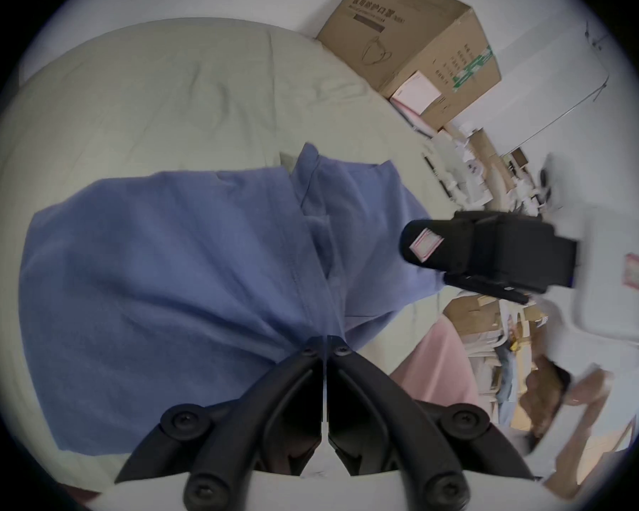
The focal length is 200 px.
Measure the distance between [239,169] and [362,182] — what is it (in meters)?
0.13

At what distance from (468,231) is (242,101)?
27.5 cm

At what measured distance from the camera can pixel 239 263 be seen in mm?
120

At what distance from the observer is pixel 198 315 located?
102mm

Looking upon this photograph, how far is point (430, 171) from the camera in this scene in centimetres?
41.9

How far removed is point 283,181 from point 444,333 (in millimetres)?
282

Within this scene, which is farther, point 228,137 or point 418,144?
point 418,144

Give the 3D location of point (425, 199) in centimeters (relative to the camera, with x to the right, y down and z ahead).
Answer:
(19.2, -10.2, 32.7)

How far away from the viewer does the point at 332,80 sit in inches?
14.06

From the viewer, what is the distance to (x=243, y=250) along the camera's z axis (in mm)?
124

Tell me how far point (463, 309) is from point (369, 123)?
1090mm

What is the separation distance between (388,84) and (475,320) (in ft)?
3.95

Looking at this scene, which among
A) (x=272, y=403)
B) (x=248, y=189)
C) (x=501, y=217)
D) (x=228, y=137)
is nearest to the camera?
(x=272, y=403)

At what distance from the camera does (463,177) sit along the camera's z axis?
49.6 centimetres

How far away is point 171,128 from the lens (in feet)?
0.46

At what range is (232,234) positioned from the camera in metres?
0.12

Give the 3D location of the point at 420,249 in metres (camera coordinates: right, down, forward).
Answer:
(0.072, -0.004, 0.133)

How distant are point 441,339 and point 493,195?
85.1 cm

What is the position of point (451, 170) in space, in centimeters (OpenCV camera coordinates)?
(43.9, -28.5, 54.5)

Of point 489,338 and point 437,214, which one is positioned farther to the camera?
point 489,338

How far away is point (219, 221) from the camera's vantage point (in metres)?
0.12

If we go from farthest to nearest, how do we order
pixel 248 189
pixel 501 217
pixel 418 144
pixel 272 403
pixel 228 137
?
pixel 418 144 → pixel 228 137 → pixel 248 189 → pixel 501 217 → pixel 272 403

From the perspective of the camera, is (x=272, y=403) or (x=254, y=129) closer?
(x=272, y=403)
